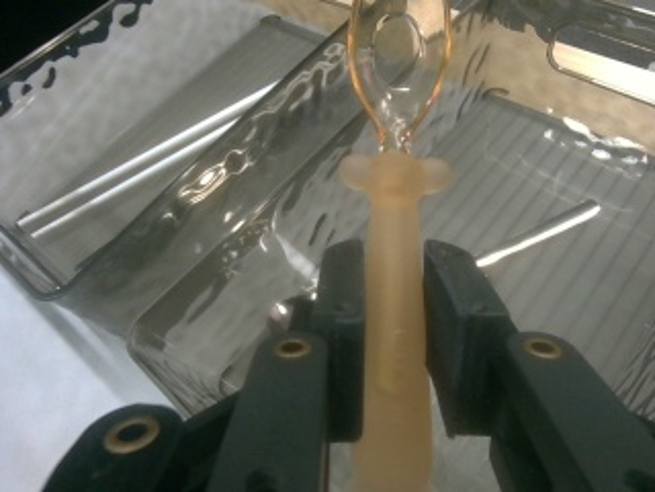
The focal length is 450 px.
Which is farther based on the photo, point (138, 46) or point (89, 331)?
point (138, 46)

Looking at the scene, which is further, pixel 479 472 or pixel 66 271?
pixel 66 271

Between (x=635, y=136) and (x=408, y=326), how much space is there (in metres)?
0.243

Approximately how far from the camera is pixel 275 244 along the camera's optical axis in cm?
20.2

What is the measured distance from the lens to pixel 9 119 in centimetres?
27.4

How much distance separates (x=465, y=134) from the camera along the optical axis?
0.276 meters

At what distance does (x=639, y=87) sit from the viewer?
0.227 m

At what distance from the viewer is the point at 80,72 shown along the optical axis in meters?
0.290

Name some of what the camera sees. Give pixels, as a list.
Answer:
- spoon [396,54]

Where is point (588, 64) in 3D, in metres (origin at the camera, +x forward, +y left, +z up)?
(0.238, -0.145, 0.101)

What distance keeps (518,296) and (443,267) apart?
15.4cm

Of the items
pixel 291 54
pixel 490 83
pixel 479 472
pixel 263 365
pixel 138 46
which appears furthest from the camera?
pixel 291 54

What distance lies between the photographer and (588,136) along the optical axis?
0.853ft

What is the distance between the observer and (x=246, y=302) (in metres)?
0.209

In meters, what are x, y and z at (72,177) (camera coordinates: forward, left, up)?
(0.315, 0.175, 0.047)

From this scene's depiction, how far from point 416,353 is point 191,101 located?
31.0 cm

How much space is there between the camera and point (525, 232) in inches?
9.28

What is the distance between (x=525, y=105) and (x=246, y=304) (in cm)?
21.5
